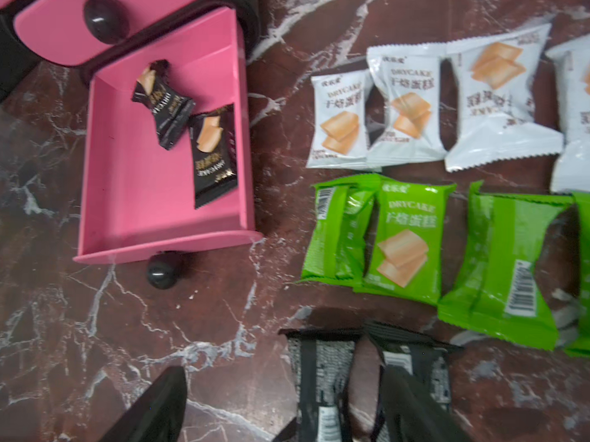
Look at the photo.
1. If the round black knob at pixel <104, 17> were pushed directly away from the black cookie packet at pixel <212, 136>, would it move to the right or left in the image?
Left
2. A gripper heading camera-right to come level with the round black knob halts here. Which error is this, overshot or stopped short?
Overshot
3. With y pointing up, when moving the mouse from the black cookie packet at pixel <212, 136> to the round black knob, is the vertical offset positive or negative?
Positive
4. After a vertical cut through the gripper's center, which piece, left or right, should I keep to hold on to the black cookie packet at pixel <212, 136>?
Left
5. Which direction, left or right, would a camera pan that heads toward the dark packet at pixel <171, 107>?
Left
